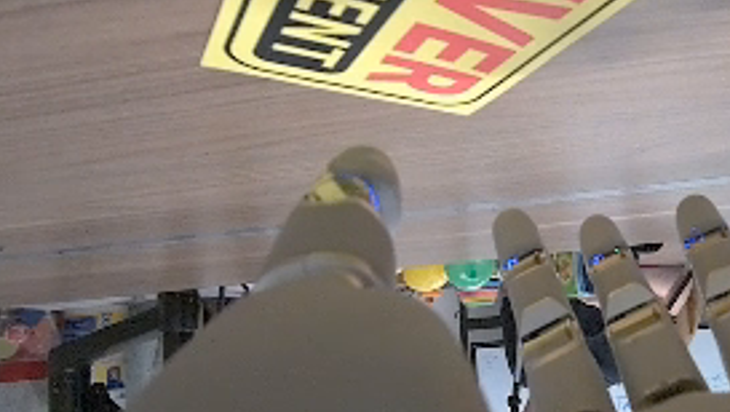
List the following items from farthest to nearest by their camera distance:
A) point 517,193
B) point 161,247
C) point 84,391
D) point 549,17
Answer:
point 84,391 → point 161,247 → point 517,193 → point 549,17

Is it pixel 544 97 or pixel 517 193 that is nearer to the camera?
pixel 544 97

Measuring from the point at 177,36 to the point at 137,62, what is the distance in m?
0.026

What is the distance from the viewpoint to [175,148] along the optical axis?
0.313 metres

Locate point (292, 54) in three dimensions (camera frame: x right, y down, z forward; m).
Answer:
(-0.020, -0.046, 0.219)

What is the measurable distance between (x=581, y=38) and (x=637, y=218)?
0.327 m

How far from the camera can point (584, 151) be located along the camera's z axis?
305 mm

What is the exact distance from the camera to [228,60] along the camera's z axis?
22.6 centimetres

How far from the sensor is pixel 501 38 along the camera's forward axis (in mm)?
199

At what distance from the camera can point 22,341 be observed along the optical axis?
1.211 m

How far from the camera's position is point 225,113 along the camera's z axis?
27.0cm

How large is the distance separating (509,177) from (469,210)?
0.078 m

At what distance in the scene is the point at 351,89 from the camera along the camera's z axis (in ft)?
0.792

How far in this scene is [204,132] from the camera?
291 mm

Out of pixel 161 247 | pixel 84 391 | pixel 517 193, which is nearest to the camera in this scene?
pixel 517 193

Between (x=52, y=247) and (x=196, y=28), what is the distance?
14.65 inches

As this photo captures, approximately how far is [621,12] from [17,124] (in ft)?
0.777

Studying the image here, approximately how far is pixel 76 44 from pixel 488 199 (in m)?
0.247

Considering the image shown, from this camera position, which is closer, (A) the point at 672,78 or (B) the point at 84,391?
(A) the point at 672,78

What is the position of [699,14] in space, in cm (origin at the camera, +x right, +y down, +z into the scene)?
(10.7, -5.9, 17.4)

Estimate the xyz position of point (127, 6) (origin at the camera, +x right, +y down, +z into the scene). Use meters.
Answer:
(-0.061, -0.050, 0.197)

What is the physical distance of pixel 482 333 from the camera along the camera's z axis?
220.8cm

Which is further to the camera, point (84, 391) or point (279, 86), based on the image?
point (84, 391)
